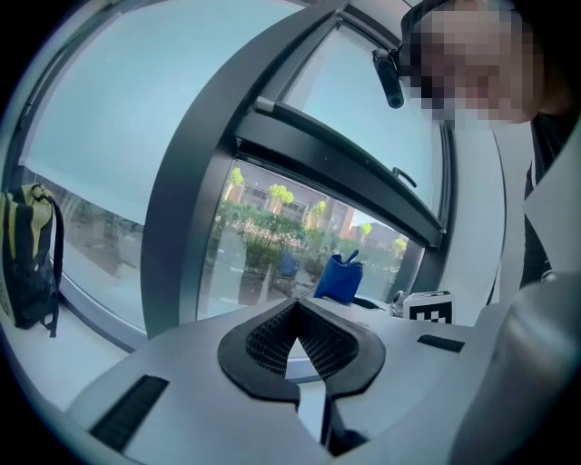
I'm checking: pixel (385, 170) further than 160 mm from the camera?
Yes
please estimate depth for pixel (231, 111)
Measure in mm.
Approx. 158 mm
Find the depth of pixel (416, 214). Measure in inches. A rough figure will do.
Approx. 15 in
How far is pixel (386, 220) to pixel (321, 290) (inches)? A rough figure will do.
Approx. 14 in
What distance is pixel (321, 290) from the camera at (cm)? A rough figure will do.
Approx. 21 cm
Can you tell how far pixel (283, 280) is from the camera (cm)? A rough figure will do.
Approx. 38 cm
